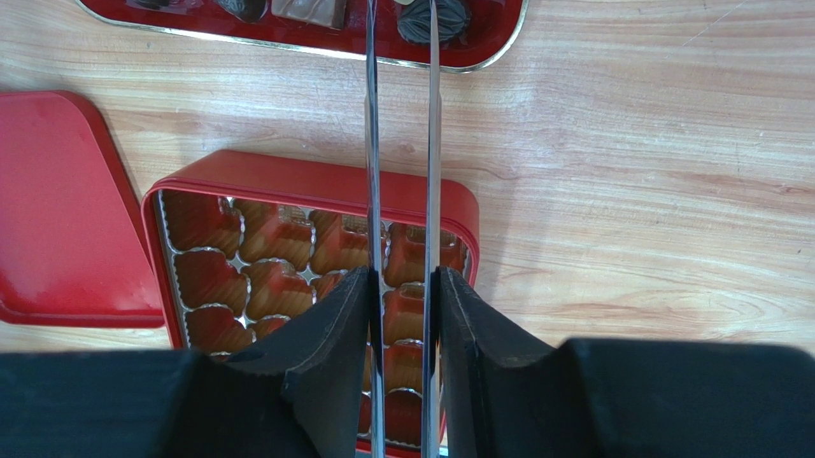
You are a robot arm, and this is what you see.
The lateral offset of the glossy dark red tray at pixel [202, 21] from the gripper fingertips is 110 millimeters left.
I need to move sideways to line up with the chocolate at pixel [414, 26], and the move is 6 millimeters right.
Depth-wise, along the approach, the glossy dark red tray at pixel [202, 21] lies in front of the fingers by 148 millimeters.
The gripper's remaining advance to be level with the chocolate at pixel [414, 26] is 119 millimeters.
